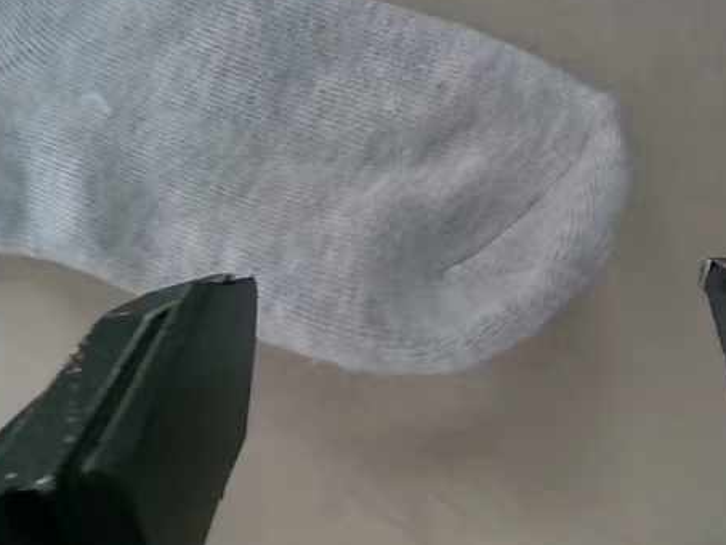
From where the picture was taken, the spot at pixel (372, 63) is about 14.7 cm away.
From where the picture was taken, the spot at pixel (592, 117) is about 13.9 cm away.
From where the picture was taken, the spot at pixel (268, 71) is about 14.9 cm away.
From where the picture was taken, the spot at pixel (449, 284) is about 13.9 cm away.
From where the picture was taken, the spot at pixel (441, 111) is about 14.4 cm away.
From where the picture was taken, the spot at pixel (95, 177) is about 14.9 cm away.
